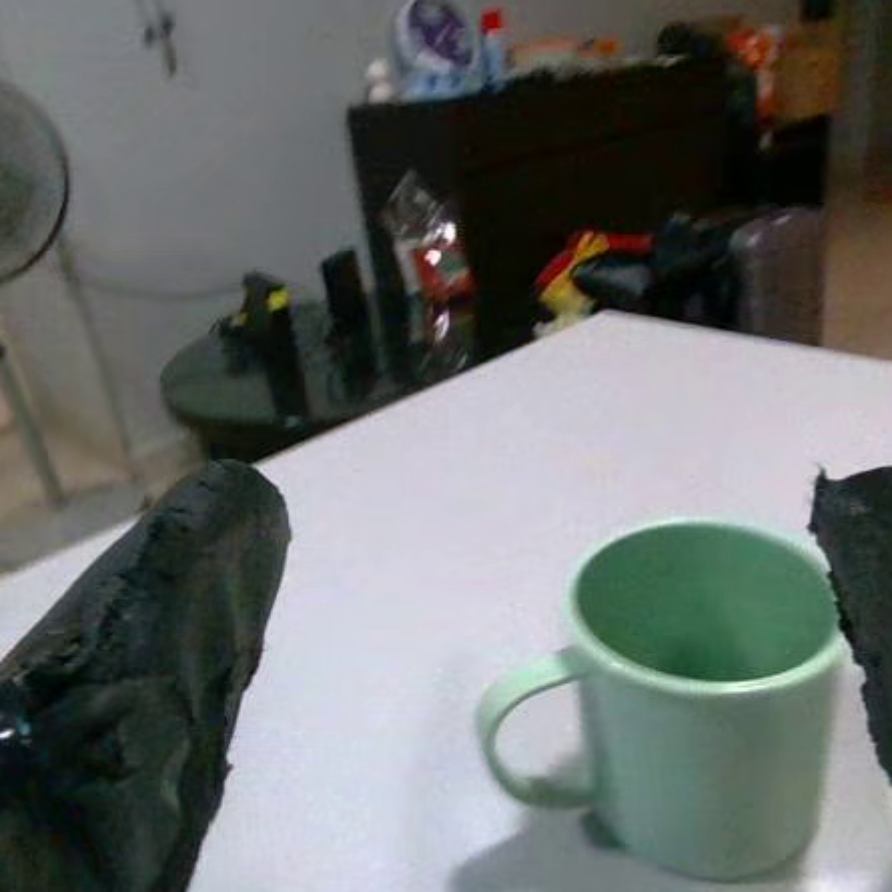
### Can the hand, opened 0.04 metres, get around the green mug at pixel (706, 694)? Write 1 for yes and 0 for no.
0

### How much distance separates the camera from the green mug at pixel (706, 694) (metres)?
0.214

